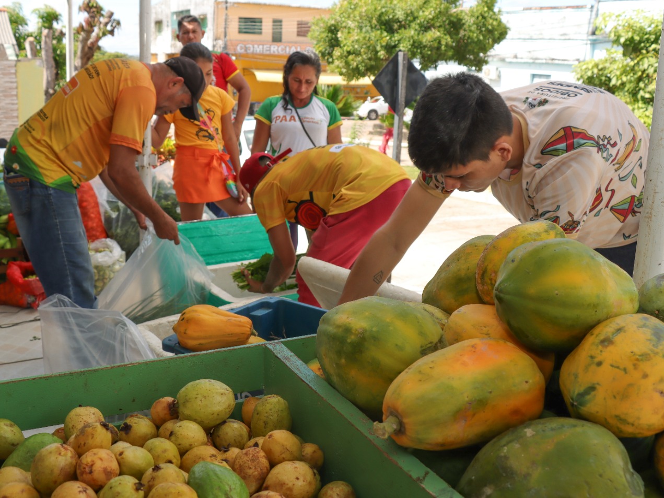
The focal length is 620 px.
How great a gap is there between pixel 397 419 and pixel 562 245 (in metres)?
0.42

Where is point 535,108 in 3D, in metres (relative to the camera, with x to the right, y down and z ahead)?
(0.66, -0.46, 2.06)

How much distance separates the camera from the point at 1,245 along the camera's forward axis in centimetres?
500

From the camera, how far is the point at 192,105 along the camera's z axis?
335 centimetres

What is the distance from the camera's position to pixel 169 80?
3163mm

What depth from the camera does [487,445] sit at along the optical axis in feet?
3.30

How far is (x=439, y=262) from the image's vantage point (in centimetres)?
708

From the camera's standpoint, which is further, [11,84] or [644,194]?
[11,84]

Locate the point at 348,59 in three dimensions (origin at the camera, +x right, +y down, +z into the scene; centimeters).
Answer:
(52, -598, 1974)

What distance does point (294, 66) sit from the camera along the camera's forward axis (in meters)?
4.65

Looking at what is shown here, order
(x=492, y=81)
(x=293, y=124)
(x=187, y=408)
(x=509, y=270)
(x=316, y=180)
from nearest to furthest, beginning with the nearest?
(x=509, y=270) < (x=187, y=408) < (x=316, y=180) < (x=293, y=124) < (x=492, y=81)

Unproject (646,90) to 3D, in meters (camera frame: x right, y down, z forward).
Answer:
(4.48, -2.27, 9.06)

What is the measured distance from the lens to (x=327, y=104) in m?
5.10

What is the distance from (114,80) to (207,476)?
8.01ft

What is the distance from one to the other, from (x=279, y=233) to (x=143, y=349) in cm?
93

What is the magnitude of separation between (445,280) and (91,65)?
246cm

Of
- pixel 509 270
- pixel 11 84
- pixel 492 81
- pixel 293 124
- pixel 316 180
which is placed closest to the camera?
pixel 509 270

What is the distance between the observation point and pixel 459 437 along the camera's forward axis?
3.33ft

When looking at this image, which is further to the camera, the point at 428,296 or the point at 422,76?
the point at 422,76

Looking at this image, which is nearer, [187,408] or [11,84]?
[187,408]

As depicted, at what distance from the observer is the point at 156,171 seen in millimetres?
5807

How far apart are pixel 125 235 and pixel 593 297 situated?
180 inches

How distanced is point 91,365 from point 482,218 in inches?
315
